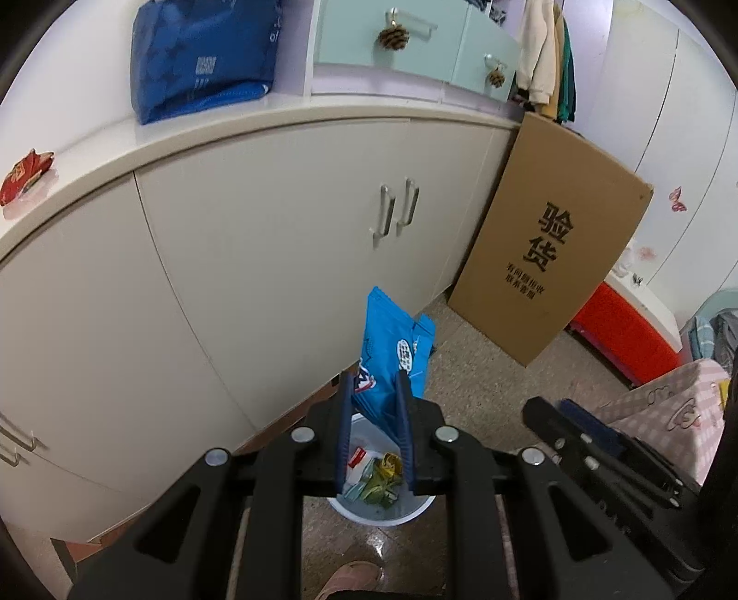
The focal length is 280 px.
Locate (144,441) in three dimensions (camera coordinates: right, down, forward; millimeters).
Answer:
(-398, 233, 335)

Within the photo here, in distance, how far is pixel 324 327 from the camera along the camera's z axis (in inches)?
23.01

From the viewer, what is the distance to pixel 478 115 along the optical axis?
0.502 m

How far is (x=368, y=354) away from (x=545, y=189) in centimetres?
81.3

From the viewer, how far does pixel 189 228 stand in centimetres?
23.7

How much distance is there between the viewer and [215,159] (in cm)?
21.3

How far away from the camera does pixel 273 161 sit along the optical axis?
0.866 ft

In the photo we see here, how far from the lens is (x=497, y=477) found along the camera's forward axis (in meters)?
0.061

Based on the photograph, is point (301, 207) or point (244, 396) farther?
point (244, 396)

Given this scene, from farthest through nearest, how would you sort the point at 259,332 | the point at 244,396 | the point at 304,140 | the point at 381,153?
the point at 244,396
the point at 259,332
the point at 381,153
the point at 304,140

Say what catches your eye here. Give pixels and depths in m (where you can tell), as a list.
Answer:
- bin (383, 513)
- cabinet (286, 240): 0.358 m
- blue snack wrapper (392, 356): 0.145 m

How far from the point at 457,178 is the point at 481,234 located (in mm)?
349

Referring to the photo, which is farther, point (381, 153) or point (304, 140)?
point (381, 153)

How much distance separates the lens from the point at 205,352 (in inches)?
14.14

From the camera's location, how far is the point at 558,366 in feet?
3.369

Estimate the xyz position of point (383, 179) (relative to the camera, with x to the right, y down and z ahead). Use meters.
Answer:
(0.018, -0.205, 0.419)

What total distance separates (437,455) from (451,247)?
0.848 meters

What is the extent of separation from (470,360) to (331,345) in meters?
0.582
